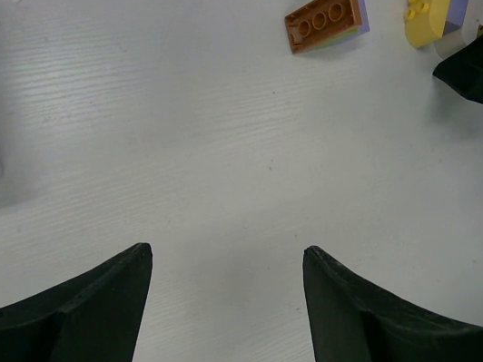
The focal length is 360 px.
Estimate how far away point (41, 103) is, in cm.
25.9
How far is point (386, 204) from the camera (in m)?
0.359
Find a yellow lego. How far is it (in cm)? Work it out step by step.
Pixel: (428, 8)
Opposite edges: (405, 12), (445, 20)
Span in pixels = √((445 − 405)² + (20 − 12)²) = 41 px
Actual span ≈ 3.7 cm
Distance from the camera = focal length × actual span / span in pixels = 360 × 3.7 / 41 = 32.5 cm
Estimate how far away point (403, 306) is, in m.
0.084
